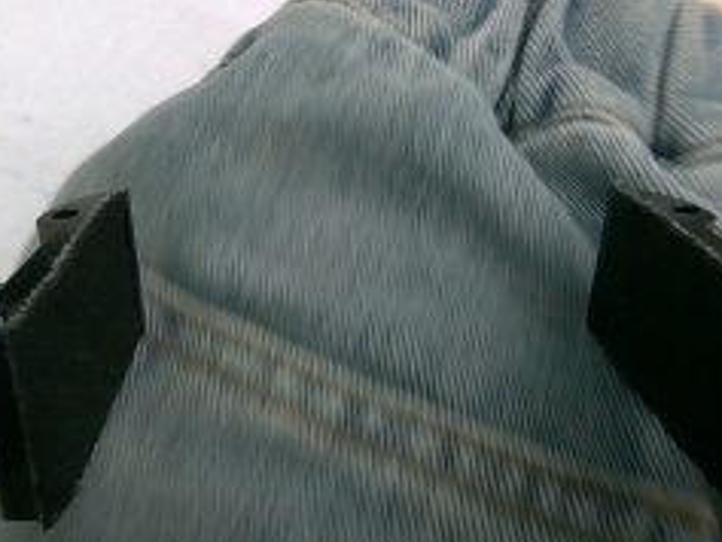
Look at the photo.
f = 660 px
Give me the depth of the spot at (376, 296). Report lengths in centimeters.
14.1 cm
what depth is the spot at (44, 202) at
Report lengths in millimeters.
193 mm
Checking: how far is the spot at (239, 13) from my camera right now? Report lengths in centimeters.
24.6 cm
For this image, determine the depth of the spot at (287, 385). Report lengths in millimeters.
134 mm
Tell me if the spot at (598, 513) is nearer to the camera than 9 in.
yes
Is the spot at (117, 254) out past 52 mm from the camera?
yes
